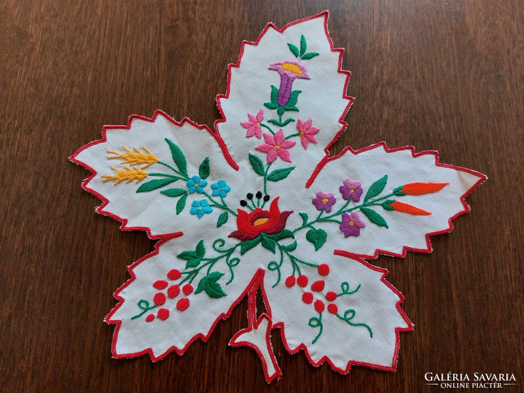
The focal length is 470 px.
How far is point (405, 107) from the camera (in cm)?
36.2
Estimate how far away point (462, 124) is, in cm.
35.7
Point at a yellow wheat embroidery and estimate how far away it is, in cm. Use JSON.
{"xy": [135, 156], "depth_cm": 34.6}
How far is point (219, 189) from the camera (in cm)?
34.3
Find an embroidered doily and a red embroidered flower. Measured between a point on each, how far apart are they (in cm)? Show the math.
Embroidered doily: at (271, 212), depth: about 34.0 cm
Red embroidered flower: at (260, 222), depth: about 33.8 cm
Difference across the image: about 1.1 cm
Depth difference = 34.0 - 33.8 = 0.2 cm
Total distance = sqrt(difference across the image^2 + depth difference^2) = sqrt(1.1^2 + 0.2^2) = 1.1 cm
